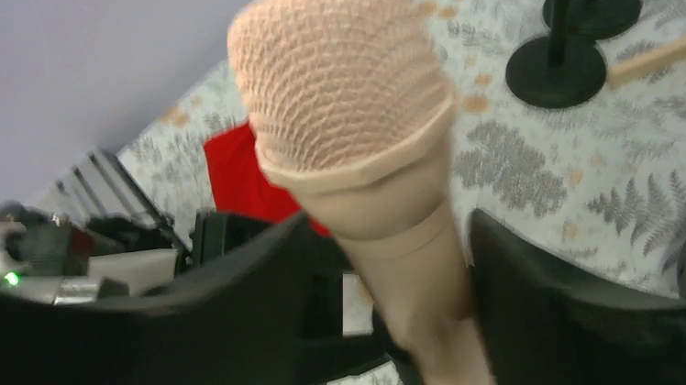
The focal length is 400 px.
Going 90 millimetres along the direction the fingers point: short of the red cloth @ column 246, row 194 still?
yes

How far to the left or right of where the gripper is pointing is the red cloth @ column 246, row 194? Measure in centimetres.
16.9 centimetres to the left

